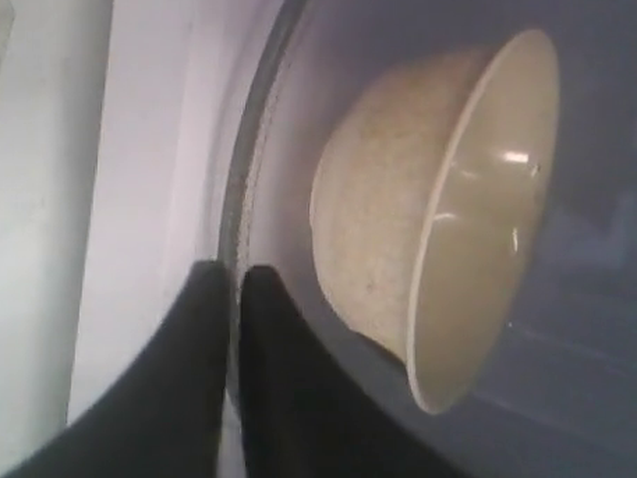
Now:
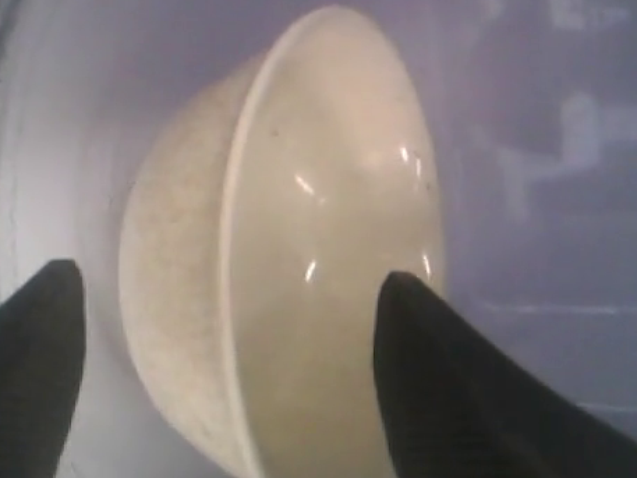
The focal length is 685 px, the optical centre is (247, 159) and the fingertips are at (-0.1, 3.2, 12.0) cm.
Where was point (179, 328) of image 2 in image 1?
[381, 209]
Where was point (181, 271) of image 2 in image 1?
[397, 171]
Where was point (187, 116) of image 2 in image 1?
[414, 71]
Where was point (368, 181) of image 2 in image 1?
[497, 173]
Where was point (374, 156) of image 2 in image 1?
[507, 156]
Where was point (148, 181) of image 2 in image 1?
[376, 107]
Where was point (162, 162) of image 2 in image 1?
[393, 95]
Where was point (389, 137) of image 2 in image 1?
[521, 144]
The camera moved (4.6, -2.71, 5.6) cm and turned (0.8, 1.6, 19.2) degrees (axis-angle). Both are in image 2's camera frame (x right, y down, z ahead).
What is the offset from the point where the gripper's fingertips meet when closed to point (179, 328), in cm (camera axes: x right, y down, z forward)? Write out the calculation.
Match in image 1: (381, 209)
Lens distortion: small
Without the rotation = (381, 209) rotated by (-0.8, -1.6, -19.2) degrees = (372, 175)
Disparity in x = 372 − 179 = 193 px
Pixels from centre = 372 − 247 = 125 px
Depth = (focal length × move right − pixels from centre × move ahead) ÷ disparity = (685 × 4.6 − 125 × 5.6) ÷ 193 = (3151 − 700) ÷ 193 = 2451 ÷ 193 = 12.7 cm
Right of the camera = (x − centre x) × depth ÷ focal length = (179 − 247) × 12.7 ÷ 685 = -1.3 cm
Down from the camera = (y − centre y) × depth ÷ focal length = (328 − 159) × 12.7 ÷ 685 = 3.1 cm
Offset = (right, down, depth) − fingertips = (-1.3, 3.1, 12.7) − (-0.1, 3.2, 12.0) = (-1.2, -0.1, 0.7) cm
Is that point where the fingertips would close? maybe
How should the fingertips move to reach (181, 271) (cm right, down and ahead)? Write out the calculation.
Match in image 1: (397, 171)
Lens distortion: small
Without the rotation = (397, 171) rotated by (-0.8, -1.6, -19.2) degrees = (375, 134)
Disparity in x = 375 − 181 = 194 px
Pixels from centre = 375 − 247 = 128 px
Depth = (focal length × move right − pixels from centre × move ahead) ÷ disparity = (685 × 4.6 − 128 × 5.6) ÷ 194 = (3151 − 716.8) ÷ 194 = 2434.2 ÷ 194 = 12.5 cm
Right of the camera = (x − centre x) × depth ÷ focal length = (181 − 247) × 12.5 ÷ 685 = -1.2 cm
Down from the camera = (y − centre y) × depth ÷ focal length = (271 − 159) × 12.5 ÷ 685 = 2.0 cm
Offset = (right, down, depth) − fingertips = (-1.2, 2.0, 12.5) − (-0.1, 3.2, 12.0) = (-1.1, -1.2, 0.5) cm
Is that point where the fingertips would close? maybe
